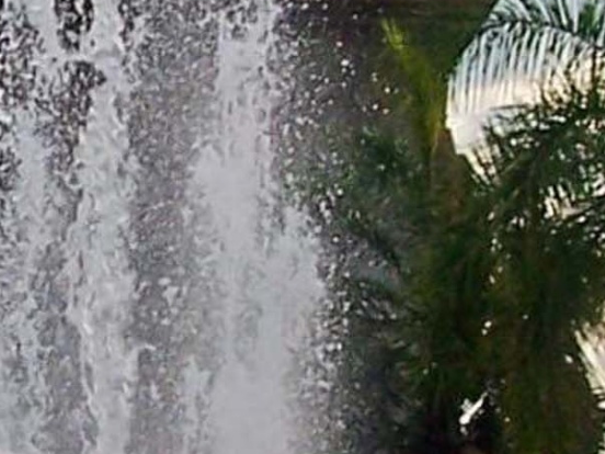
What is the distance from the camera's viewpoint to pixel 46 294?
44.9 ft

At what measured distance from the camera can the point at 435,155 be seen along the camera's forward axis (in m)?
18.1

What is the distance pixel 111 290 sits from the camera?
13538mm

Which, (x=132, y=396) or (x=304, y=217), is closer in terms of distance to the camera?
(x=132, y=396)

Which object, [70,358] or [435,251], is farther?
[435,251]

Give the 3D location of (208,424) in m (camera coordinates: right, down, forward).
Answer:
(-0.44, 0.94, 14.96)

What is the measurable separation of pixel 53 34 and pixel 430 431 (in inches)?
141

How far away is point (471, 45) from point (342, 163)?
2676 mm

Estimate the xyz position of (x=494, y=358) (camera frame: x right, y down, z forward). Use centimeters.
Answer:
(100, 69, 1669)

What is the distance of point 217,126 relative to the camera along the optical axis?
16479mm

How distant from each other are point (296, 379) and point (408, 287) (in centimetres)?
251

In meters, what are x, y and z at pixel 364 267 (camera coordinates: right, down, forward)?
(0.37, 0.24, 19.04)

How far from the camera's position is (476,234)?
16.3 meters

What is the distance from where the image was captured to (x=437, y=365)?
1810 centimetres

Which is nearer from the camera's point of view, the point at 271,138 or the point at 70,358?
the point at 70,358

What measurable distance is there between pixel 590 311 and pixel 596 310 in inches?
1.3

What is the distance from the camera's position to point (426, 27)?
20.6m

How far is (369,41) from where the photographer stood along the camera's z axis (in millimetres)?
21278

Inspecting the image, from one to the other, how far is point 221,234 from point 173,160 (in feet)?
7.64

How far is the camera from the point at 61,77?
1752cm

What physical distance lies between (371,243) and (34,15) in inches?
98.7

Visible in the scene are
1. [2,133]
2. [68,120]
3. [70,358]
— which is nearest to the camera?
[70,358]

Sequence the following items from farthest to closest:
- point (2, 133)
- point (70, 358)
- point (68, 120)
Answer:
point (2, 133) > point (68, 120) > point (70, 358)
